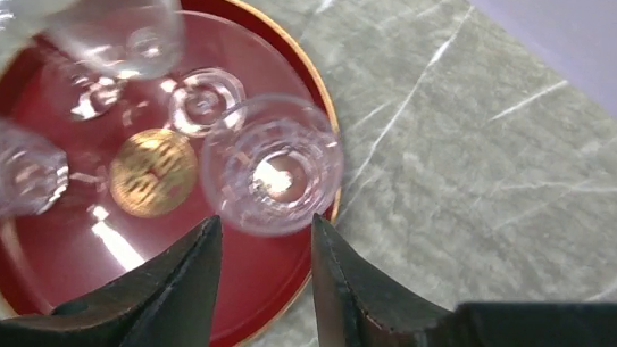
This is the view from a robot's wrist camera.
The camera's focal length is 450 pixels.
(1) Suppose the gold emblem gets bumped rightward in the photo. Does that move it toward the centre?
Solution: yes
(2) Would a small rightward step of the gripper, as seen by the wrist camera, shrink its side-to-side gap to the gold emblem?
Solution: no
